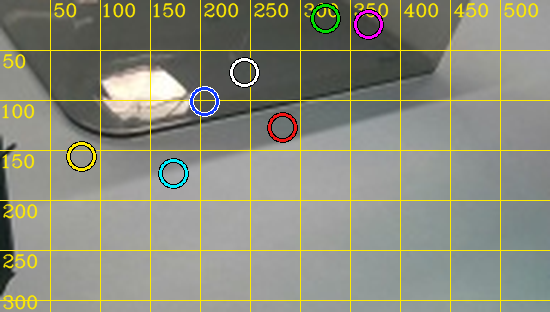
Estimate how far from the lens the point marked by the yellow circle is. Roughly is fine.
Approximately 0.22 m
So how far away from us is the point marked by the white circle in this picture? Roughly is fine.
Approximately 0.26 m
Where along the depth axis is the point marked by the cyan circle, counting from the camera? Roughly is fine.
Approximately 0.23 m
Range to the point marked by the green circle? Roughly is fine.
Approximately 0.27 m
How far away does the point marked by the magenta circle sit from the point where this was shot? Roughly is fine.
Approximately 0.29 m
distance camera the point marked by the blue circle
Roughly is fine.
Approximately 0.25 m
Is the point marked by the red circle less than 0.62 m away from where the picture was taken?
Yes
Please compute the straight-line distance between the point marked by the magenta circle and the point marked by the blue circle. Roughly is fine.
Approximately 0.09 m
